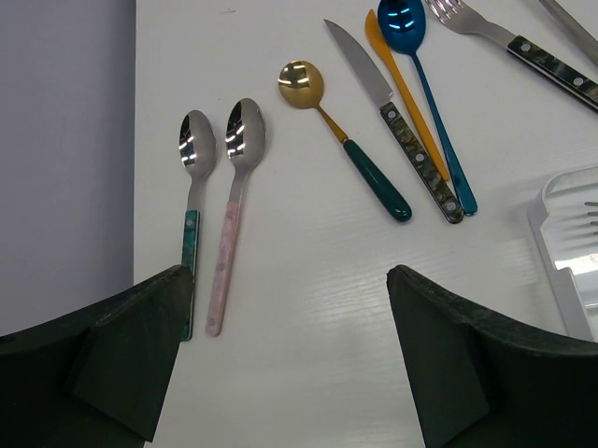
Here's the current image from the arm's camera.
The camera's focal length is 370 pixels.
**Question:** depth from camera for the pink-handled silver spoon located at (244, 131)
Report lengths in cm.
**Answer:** 32.4 centimeters.

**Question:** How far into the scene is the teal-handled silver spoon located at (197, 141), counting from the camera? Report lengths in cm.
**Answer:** 33.9 centimeters.

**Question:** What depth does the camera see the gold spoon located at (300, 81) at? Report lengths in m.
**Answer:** 0.327 meters.

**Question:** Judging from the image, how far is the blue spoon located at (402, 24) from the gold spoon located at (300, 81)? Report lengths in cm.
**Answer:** 9.9 centimeters.

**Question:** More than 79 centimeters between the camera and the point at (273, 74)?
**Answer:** No.

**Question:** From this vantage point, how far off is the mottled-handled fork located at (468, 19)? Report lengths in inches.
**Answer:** 12.2 inches.

